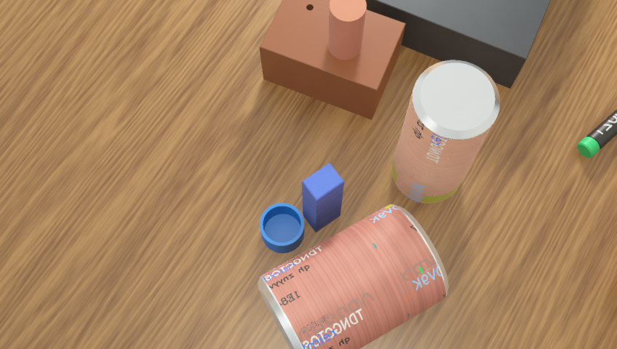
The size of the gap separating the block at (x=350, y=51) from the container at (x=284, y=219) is 9.5 cm.
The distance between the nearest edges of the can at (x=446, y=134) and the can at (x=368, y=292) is 2.3 cm.
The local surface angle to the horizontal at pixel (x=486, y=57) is 90°.
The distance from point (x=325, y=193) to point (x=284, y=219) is 8.1 cm.
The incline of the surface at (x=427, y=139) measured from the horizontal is 90°.
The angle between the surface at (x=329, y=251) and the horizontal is 40°.
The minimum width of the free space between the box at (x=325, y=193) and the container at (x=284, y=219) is 0.4 cm.
